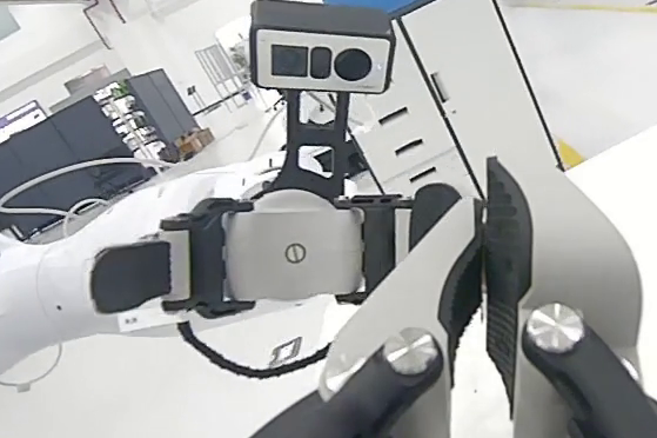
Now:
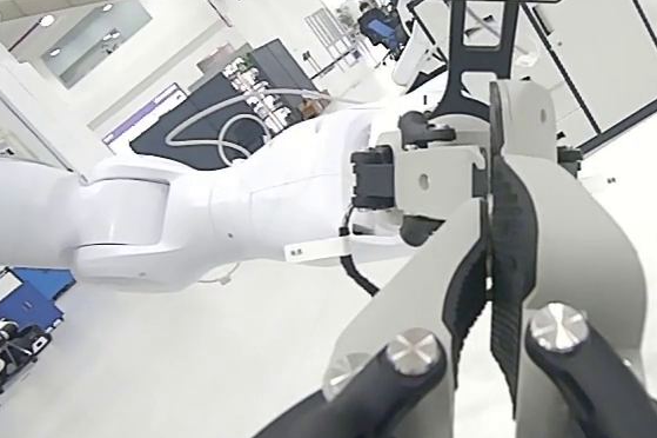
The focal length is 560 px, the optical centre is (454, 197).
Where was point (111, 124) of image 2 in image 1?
out of view
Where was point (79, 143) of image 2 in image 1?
out of view
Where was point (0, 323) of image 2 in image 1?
out of view
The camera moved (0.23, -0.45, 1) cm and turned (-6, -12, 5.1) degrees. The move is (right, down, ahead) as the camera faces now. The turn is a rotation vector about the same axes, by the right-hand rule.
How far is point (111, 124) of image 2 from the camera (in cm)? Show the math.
Match in image 1: out of view, so can't triangulate
Depth ≈ 630.5 cm
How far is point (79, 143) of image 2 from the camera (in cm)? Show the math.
Match in image 1: out of view, so can't triangulate
Depth ≈ 485.1 cm
